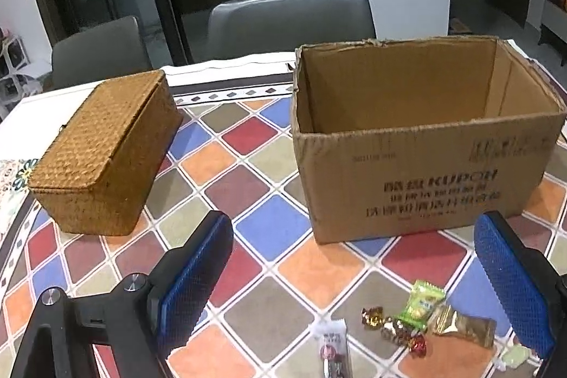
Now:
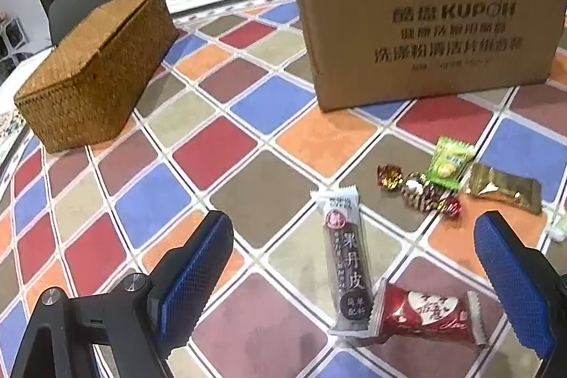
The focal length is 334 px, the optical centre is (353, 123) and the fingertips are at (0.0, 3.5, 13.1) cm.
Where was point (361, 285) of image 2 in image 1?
out of view
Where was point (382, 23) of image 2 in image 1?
[375, 192]
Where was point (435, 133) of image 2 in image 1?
[414, 273]
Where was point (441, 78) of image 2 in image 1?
[424, 222]
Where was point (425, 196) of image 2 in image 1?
[398, 336]
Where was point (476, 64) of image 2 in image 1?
[456, 212]
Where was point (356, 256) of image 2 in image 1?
out of view
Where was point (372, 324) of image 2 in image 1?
out of view
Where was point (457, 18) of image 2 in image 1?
[442, 185]
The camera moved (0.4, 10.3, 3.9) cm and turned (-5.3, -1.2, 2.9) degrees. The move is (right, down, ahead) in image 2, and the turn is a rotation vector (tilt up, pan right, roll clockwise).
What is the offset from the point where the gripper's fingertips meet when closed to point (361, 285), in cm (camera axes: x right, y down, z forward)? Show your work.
Match in image 1: out of view, so can't triangulate
Depth by eye ≈ 17.0 cm
Right of the camera ≈ 0.5 cm
Down from the camera ≈ 9.0 cm
From the fingertips = (right, down, depth) − fingertips = (0.5, 9.0, 17.0) − (0.0, 3.5, 13.1) = (0.5, 5.5, 3.9) cm
Would the fingertips close on that exact spot? no
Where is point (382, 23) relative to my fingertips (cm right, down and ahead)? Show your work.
Match in image 1: (375, 192)
Lens distortion: small
With the camera's turn undone = (375, 192) rotated by (5.3, 1.2, -2.9) degrees = (384, 159)
Shift in y = 159 − 23 = 136 px
Pixels from centre = 159 − 123 = 36 px
Depth = (focal length × move down − pixels from centre × move ahead) ÷ shift = (334 × 10.3 − 36 × 3.9) ÷ 136 = (3440.2 − 140.4) ÷ 136 = 3299.8 ÷ 136 = 24.3 cm
Right of the camera ≈ 2.3 cm
Down from the camera ≈ -7.5 cm
From the fingertips = (right, down, depth) − fingertips = (2.3, -7.5, 24.3) − (0.0, 3.5, 13.1) = (2.3, -11.0, 11.2) cm
Would the fingertips close on that exact spot? no
